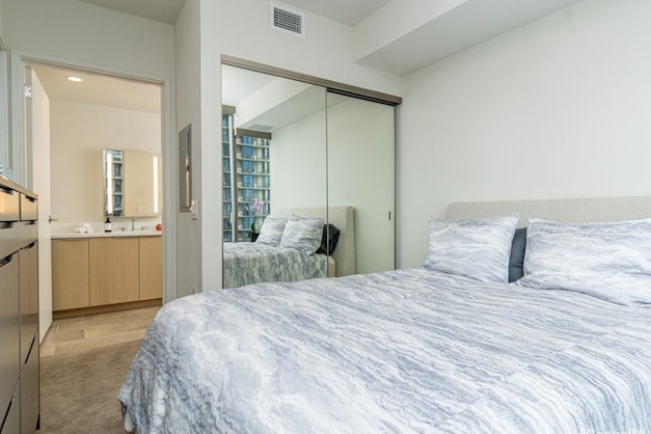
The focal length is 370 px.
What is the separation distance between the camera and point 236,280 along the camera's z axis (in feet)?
8.51

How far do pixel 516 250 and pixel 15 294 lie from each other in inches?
94.2

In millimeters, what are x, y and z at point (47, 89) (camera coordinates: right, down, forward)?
(-3074, -1405, 4057)

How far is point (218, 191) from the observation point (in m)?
2.48

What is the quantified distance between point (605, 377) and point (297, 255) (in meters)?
2.24

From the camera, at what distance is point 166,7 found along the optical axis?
2.82 metres

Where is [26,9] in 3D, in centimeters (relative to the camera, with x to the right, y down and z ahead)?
(-208, -144, 256)

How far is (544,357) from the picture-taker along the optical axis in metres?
0.93

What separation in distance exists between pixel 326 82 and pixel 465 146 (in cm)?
122

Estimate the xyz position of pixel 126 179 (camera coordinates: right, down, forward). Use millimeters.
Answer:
(-2587, -491, 4759)

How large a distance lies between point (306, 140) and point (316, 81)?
1.53ft

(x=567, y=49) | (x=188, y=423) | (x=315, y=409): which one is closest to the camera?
(x=315, y=409)

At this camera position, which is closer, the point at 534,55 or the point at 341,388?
the point at 341,388

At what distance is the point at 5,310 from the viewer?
3.48 ft

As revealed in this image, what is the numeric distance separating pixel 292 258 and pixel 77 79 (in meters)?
2.97

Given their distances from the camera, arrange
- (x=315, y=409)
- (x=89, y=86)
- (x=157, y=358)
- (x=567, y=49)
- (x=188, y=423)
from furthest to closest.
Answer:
(x=89, y=86) > (x=567, y=49) > (x=157, y=358) > (x=188, y=423) > (x=315, y=409)

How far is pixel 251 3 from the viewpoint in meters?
2.61

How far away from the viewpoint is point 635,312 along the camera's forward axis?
1.42 metres

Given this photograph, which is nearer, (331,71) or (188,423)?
(188,423)

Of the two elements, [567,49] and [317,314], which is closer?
[317,314]

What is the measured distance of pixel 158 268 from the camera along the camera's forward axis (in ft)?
14.7

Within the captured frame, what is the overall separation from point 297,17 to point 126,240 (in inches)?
125

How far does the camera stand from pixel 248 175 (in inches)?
107
